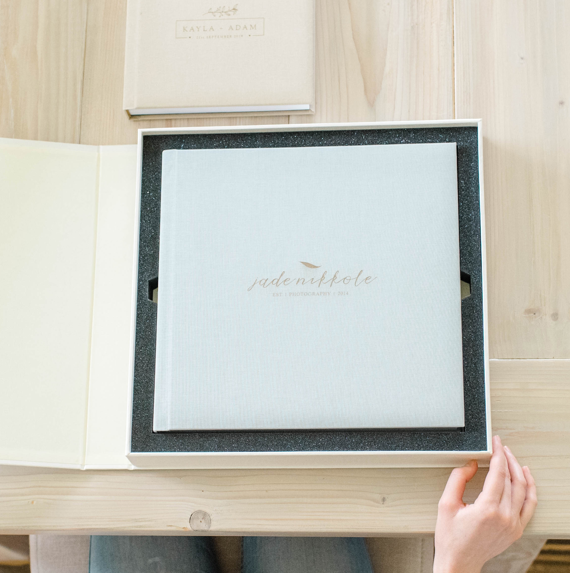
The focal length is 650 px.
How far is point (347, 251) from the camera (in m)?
0.63
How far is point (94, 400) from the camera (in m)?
0.64
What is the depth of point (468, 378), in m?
0.64
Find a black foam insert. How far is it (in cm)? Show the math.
Position in the image: (312, 436)
Edge pixels: (137, 339), (481, 267)
Size in pixels = √((481 − 137)² + (339 − 267)²) = 351 px
True size ≈ 35.0 cm
Depth = focal length × true size / size in pixels = 650 × 35.0 / 351 = 64.8 cm
